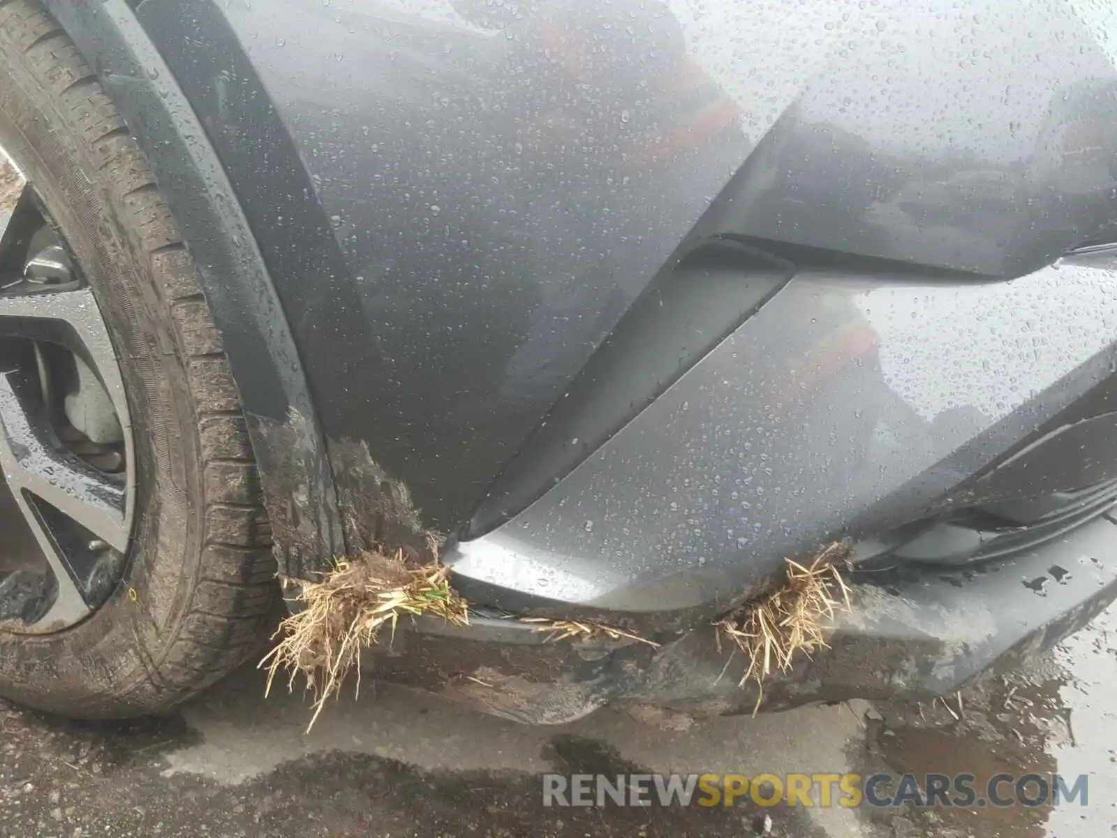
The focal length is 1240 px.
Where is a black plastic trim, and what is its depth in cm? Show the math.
Pixel: (638, 364)
Endpoints: (468, 532), (761, 251)
Size in pixels = √((761 − 468)² + (532 − 251)²) = 406 px
True size ≈ 28.4 cm
Depth = focal length × true size / size in pixels = 1240 × 28.4 / 406 = 86.7 cm
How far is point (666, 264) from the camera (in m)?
0.834
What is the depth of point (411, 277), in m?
0.856
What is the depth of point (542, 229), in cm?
83.1
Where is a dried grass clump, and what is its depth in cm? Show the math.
Pixel: (355, 619)
Endpoints: (268, 673), (442, 565)
Size in pixels = √((442 − 268)² + (673 − 565)²) = 205 px
True size ≈ 15.3 cm
Depth = focal length × true size / size in pixels = 1240 × 15.3 / 205 = 92.5 cm
